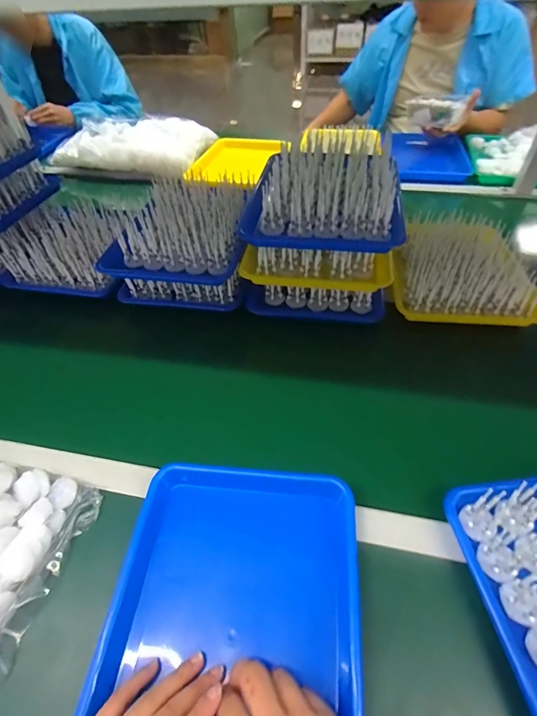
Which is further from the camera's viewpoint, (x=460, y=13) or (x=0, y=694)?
(x=460, y=13)

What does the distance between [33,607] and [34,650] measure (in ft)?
0.13

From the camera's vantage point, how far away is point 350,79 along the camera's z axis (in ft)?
4.38

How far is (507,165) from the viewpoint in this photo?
97.2 centimetres

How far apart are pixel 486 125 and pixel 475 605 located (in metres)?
1.44

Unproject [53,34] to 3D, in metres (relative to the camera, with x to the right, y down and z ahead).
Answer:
(-0.748, -1.122, 1.254)

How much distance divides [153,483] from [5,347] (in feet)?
1.81

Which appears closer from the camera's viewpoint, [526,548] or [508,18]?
[526,548]

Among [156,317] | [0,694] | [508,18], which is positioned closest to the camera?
[0,694]

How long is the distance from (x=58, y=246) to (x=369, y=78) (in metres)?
1.22

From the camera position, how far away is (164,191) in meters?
0.74

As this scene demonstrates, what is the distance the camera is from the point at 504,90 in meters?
1.16

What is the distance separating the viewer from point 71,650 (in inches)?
14.61

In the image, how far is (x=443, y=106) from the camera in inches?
40.28

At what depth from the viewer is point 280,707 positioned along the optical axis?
0.933 ft

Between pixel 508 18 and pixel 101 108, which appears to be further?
pixel 101 108

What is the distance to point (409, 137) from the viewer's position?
1.17 meters

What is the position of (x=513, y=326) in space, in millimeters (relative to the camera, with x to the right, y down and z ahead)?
(426, -55, 628)

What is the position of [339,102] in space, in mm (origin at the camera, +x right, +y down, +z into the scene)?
(274, -983, 1390)

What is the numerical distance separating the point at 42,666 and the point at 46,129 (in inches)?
59.95

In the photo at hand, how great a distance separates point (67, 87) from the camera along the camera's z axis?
139.6 cm

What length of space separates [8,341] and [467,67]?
151.5 centimetres

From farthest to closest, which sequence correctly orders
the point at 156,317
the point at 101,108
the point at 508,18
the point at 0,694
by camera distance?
1. the point at 101,108
2. the point at 508,18
3. the point at 156,317
4. the point at 0,694
